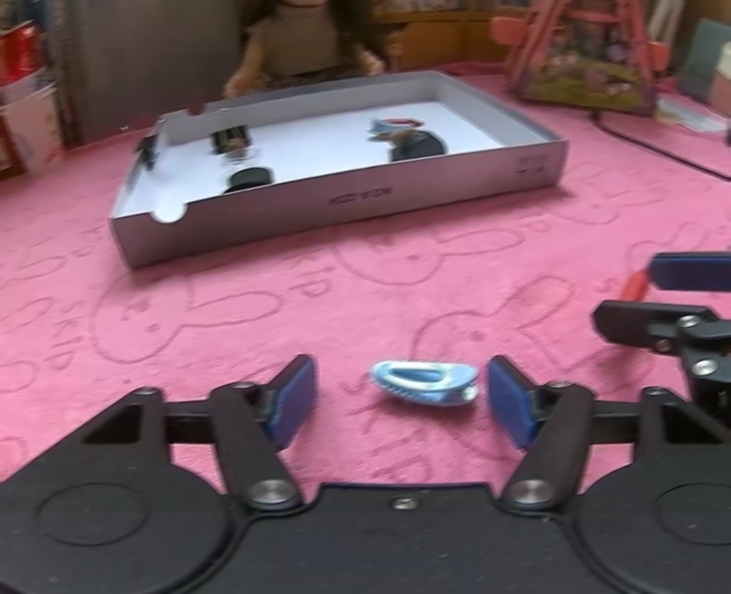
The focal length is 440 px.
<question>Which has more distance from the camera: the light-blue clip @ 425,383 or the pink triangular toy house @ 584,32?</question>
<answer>the pink triangular toy house</answer>
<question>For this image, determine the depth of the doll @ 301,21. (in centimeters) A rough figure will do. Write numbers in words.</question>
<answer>forty-two centimetres</answer>
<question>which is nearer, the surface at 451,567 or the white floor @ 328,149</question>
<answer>the surface at 451,567</answer>
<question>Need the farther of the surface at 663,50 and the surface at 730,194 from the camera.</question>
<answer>the surface at 663,50</answer>
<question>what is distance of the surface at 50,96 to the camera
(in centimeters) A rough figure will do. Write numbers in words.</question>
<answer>thirty-eight centimetres</answer>
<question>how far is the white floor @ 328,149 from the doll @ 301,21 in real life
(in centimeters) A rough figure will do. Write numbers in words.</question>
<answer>twenty centimetres</answer>
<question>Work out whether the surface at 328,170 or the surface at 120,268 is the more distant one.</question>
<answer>the surface at 328,170</answer>
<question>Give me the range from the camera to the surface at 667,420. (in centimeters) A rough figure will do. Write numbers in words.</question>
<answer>eight centimetres</answer>
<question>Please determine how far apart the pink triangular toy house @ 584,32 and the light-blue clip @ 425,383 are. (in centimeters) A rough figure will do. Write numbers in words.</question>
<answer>forty-six centimetres</answer>
